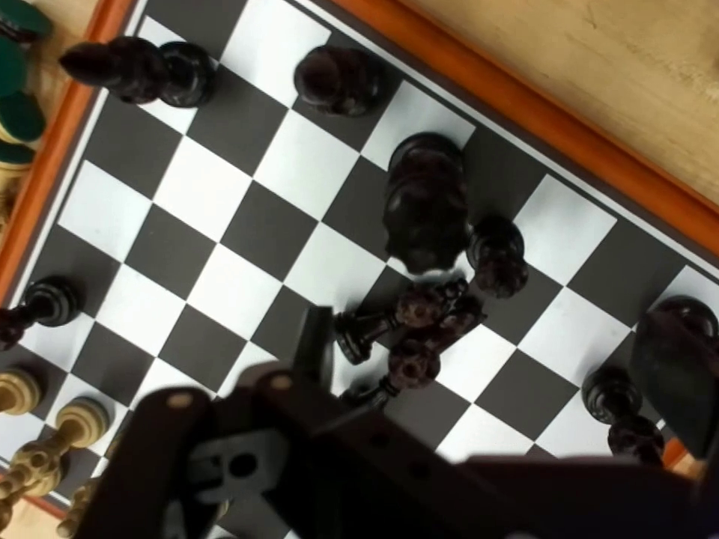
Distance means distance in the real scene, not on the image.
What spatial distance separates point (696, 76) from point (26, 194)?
0.344 metres

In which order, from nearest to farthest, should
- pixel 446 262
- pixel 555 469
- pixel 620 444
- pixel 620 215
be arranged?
1. pixel 555 469
2. pixel 446 262
3. pixel 620 444
4. pixel 620 215

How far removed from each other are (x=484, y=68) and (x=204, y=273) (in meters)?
0.174

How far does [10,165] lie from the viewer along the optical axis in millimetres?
292

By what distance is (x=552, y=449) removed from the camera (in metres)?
0.292

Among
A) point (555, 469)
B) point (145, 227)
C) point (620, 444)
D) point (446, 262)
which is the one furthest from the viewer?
point (145, 227)

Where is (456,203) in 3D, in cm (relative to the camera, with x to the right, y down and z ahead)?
(3.0, -2.1, 17.0)

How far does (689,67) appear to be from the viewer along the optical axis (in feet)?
0.817

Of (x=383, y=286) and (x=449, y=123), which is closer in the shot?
(x=449, y=123)

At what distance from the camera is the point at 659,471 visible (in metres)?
0.091

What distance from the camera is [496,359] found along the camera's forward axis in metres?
0.282

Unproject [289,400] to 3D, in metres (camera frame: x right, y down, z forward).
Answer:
(-0.014, 0.026, 0.108)

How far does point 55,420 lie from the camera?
1.063 feet

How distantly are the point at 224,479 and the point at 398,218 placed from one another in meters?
0.085

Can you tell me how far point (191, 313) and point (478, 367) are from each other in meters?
0.157

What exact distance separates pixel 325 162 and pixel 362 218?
32 millimetres

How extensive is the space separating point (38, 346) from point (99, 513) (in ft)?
0.932

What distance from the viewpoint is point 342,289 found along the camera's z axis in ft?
0.935

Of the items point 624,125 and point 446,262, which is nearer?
point 446,262

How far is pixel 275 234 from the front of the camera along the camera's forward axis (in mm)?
283

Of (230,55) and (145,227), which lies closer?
(230,55)

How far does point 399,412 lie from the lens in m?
0.300

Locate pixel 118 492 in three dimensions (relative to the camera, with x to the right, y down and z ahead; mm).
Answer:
(-36, 34, 84)
